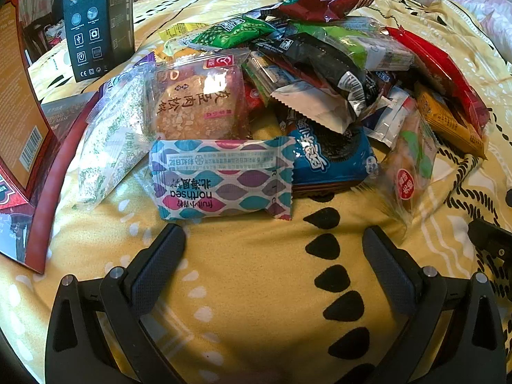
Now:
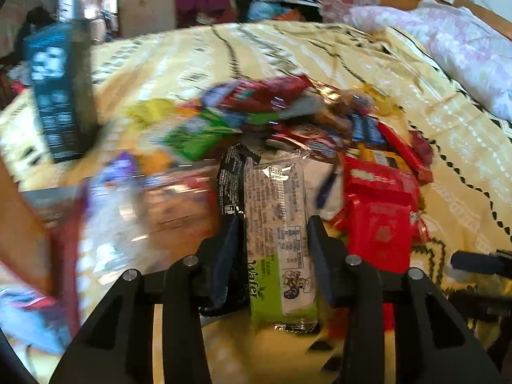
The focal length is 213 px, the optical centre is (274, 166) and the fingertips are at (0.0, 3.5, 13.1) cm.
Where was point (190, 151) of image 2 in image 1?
[221, 41]
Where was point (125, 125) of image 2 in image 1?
[159, 44]
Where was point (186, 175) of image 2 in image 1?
[211, 57]
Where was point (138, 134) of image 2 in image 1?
[168, 39]
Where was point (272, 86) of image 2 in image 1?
out of view
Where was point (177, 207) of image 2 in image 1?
[192, 84]
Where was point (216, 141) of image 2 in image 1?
[251, 35]
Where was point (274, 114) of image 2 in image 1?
[321, 25]
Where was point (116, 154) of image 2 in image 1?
[141, 58]
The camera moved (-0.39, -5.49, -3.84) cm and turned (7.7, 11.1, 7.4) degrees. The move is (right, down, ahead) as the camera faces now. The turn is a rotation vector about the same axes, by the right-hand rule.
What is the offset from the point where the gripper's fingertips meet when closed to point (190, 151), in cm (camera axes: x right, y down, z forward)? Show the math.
In image 1: (221, 41)
Lens distortion: too large to triangulate
Depth: about 17.5 cm
Right of the camera: about -7.3 cm
Down from the camera: about -1.3 cm
Offset = (right, down, depth) - fingertips = (-7.3, -1.3, 17.5) - (0.0, 3.5, 13.1) = (-7.3, -4.8, 4.4) cm
Between the fingers? no
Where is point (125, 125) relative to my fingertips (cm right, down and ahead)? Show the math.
In image 1: (159, 44)
Lens distortion: too large to triangulate
Depth: about 24.7 cm
Right of the camera: about -21.5 cm
Down from the camera: about -5.9 cm
Offset = (right, down, depth) - fingertips = (-21.5, -5.9, 24.7) - (0.0, 3.5, 13.1) = (-21.5, -9.4, 11.6) cm
Between the fingers? no
